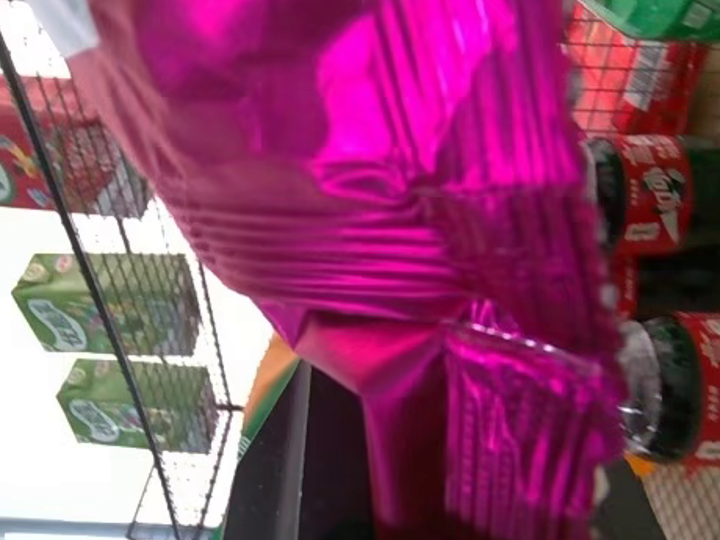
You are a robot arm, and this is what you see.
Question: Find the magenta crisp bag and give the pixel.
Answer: (378, 210)

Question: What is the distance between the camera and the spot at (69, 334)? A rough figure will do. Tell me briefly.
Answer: 40 cm from the camera.

